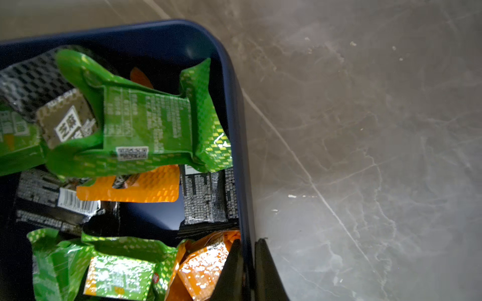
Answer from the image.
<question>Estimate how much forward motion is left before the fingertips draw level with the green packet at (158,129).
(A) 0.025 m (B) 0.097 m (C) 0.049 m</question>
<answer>A</answer>
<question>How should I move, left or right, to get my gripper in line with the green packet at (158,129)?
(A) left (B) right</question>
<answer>A</answer>
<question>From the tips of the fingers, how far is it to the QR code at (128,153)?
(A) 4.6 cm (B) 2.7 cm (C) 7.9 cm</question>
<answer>C</answer>
